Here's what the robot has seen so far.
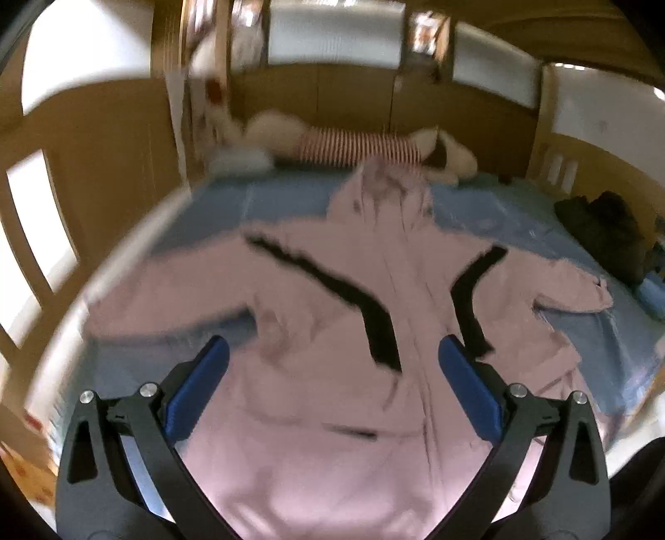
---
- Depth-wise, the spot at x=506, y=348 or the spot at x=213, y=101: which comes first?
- The spot at x=506, y=348
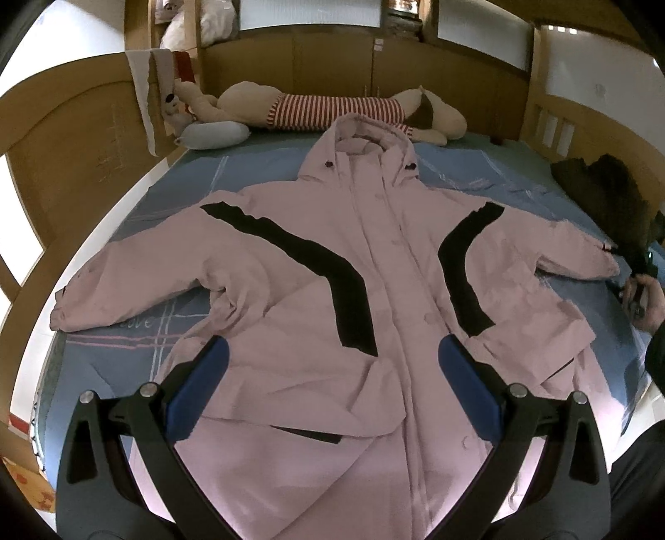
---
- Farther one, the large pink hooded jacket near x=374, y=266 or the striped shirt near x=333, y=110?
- The striped shirt
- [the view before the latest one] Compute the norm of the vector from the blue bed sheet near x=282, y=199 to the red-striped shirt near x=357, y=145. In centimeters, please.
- 44.5 centimetres
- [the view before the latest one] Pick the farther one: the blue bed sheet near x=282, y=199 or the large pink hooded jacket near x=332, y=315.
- The blue bed sheet
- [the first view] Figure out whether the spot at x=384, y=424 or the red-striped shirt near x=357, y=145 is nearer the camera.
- The spot at x=384, y=424
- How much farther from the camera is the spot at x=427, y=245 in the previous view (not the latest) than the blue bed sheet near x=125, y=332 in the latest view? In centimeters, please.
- 26.7 centimetres
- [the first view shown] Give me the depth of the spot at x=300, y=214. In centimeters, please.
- 67.7 centimetres
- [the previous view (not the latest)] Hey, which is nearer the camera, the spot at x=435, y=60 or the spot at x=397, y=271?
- The spot at x=397, y=271
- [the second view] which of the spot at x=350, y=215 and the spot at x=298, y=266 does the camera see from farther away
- The spot at x=350, y=215
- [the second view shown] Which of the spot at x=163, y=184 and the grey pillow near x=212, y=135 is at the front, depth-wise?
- The spot at x=163, y=184
